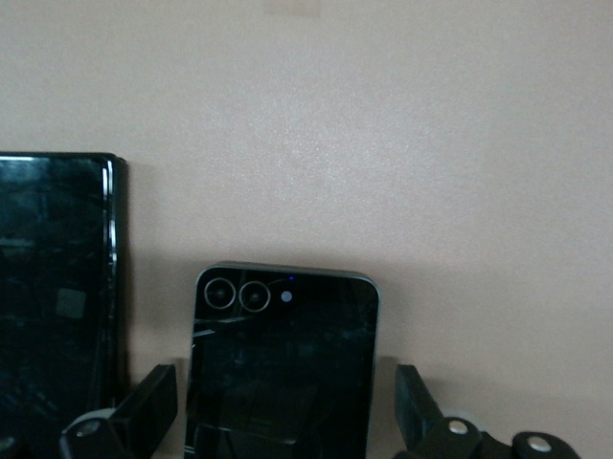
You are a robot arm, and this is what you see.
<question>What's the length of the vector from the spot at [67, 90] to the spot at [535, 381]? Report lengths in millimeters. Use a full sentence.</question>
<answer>The segment joining the spot at [67, 90] and the spot at [535, 381] has a length of 234 mm.</answer>
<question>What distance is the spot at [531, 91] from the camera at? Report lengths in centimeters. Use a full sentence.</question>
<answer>The spot at [531, 91] is at a depth of 15.5 cm.</answer>
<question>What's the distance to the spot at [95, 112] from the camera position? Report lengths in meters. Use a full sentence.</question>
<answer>Relative to the camera, the spot at [95, 112] sits at a depth of 0.153 m.</answer>
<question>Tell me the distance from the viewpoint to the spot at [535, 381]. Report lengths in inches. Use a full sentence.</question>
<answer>The distance between the lens and the spot at [535, 381] is 6.3 in.</answer>
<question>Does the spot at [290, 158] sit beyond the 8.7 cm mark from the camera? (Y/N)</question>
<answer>Y</answer>
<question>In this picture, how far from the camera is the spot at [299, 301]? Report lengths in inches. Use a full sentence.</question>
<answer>The spot at [299, 301] has a depth from the camera of 5.4 in.</answer>
